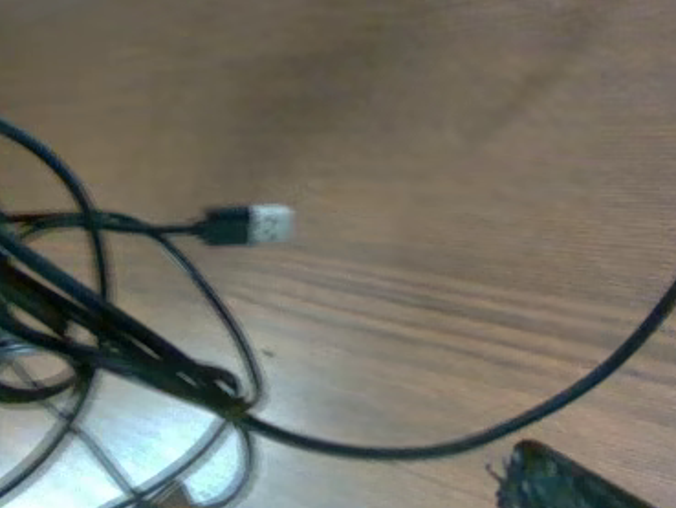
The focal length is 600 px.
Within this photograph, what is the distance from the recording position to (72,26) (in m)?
0.502

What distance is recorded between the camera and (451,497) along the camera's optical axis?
31.4 centimetres

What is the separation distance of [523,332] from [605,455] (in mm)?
61

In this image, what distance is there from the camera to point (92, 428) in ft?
1.536

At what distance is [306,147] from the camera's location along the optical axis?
1.203 ft

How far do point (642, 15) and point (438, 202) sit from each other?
11.8 cm

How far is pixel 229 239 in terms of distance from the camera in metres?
0.384

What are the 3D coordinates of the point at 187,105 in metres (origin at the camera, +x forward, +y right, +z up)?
(0.422, -0.110, 0.109)

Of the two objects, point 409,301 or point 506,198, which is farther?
point 409,301

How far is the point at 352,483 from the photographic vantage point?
343 millimetres

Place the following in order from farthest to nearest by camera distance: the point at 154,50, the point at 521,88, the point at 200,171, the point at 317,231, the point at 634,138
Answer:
the point at 154,50
the point at 200,171
the point at 317,231
the point at 521,88
the point at 634,138

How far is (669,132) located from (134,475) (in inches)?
15.88

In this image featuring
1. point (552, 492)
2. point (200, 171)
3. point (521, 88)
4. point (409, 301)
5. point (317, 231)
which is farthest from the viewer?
point (200, 171)

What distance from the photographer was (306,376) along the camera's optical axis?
361mm

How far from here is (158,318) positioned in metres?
0.431

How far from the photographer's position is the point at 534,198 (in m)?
0.299

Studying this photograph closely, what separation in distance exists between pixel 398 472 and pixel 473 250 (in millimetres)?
126

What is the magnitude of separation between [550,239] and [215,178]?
0.218m

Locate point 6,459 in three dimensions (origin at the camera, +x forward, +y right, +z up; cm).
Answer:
(53.8, -32.2, -20.1)

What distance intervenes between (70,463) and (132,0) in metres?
0.391

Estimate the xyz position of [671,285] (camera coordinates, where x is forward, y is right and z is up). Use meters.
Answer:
(0.270, 0.136, -0.013)

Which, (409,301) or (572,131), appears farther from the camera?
(409,301)

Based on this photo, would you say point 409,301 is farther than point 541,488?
Yes
